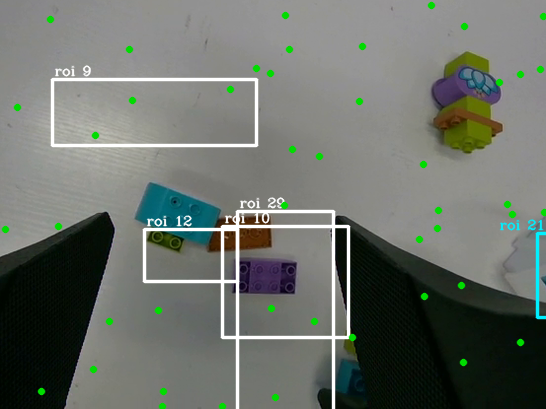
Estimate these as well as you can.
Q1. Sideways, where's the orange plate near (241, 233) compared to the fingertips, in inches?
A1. right 0.4

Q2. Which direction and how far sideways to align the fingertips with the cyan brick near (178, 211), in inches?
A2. left 1.5

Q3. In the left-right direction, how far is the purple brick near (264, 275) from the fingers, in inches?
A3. right 1.3

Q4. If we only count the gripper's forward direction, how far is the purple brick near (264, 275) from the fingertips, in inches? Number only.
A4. 3.2

